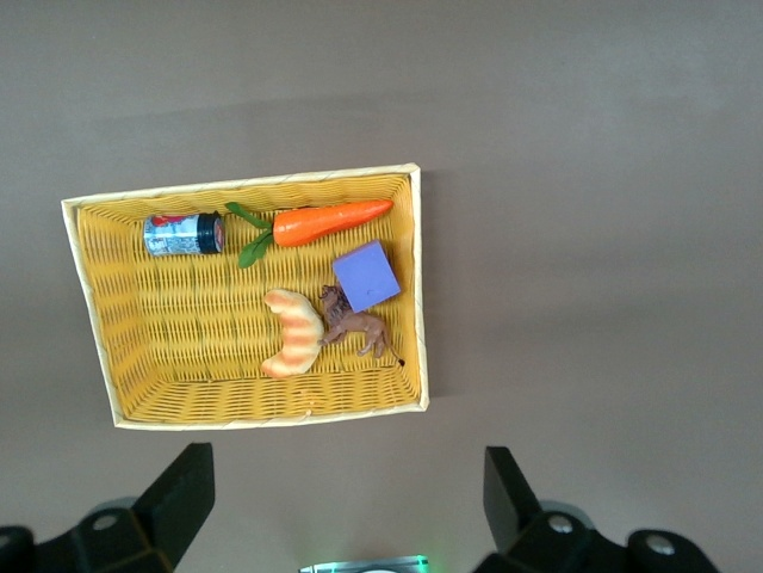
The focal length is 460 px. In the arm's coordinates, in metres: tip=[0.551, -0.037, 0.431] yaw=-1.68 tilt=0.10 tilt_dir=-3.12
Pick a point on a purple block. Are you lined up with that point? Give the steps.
Purple block: at (364, 273)
Going straight down, the gripper lands at: (367, 271)
Offset right in the picture: about -0.004 m
Offset up in the picture: about -0.002 m
Picture right, in the arm's axes = (cos(yaw), sin(yaw)) = (cos(-1.68), sin(-1.68)) = (-0.109, -0.994)
Picture up, in the arm's axes = (-sin(yaw), cos(yaw)) = (0.994, -0.109)
Move = offset right * picture right + offset up * picture up = -0.004 * (-0.109, -0.994) + (-0.002) * (0.994, -0.109) = (-0.002, 0.004) m
New position = tip + move = (0.551, -0.037) + (-0.002, 0.004) = (0.549, -0.033) m
Distance to move = sqrt((-0.002)^2 + 0.004^2) = 0.004 m
Lined up (within 0.02 m)? 0.004 < 0.02, so yes
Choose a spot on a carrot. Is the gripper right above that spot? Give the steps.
Carrot: at (298, 227)
Going straight down, the gripper lands at: (367, 271)
Offset right in the picture: about -0.077 m
Offset up in the picture: about 0.050 m
Picture right, in the arm's axes = (cos(yaw), sin(yaw)) = (cos(-1.68), sin(-1.68)) = (-0.109, -0.994)
Picture up, in the arm's axes = (-sin(yaw), cos(yaw)) = (0.994, -0.109)
Move = offset right * picture right + offset up * picture up = -0.077 * (-0.109, -0.994) + 0.050 * (0.994, -0.109) = (0.058, 0.071) m
New position = tip + move = (0.551, -0.037) + (0.058, 0.071) = (0.609, 0.034) m
Distance to move = sqrt(0.058^2 + 0.071^2) = 0.092 m
Lined up (within 0.02 m)? 0.092 >= 0.02, so no
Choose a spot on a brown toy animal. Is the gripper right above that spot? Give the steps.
Brown toy animal: at (342, 321)
Going straight down, the gripper lands at: (367, 271)
Offset right in the picture: about -0.031 m
Offset up in the picture: about -0.066 m
Picture right, in the arm's axes = (cos(yaw), sin(yaw)) = (cos(-1.68), sin(-1.68)) = (-0.109, -0.994)
Picture up, in the arm's axes = (-sin(yaw), cos(yaw)) = (0.994, -0.109)
Move = offset right * picture right + offset up * picture up = -0.031 * (-0.109, -0.994) + (-0.066) * (0.994, -0.109) = (-0.062, 0.038) m
New position = tip + move = (0.551, -0.037) + (-0.062, 0.038) = (0.489, 0.001) m
Distance to move = sqrt((-0.062)^2 + 0.038^2) = 0.073 m
Lined up (within 0.02 m)? 0.073 >= 0.02, so no
